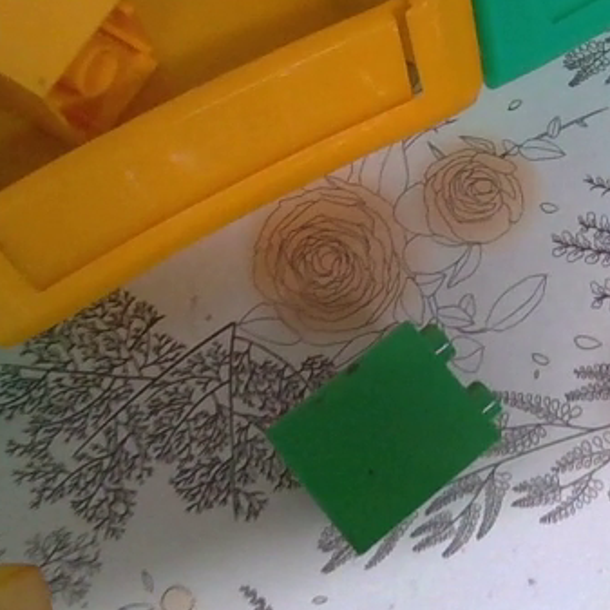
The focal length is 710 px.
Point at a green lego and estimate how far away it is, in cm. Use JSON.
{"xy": [390, 433], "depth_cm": 14.4}
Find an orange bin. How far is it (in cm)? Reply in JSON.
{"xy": [272, 89], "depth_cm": 14.1}
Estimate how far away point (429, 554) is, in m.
0.171
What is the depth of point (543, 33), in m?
0.155
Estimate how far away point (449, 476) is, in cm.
14.3
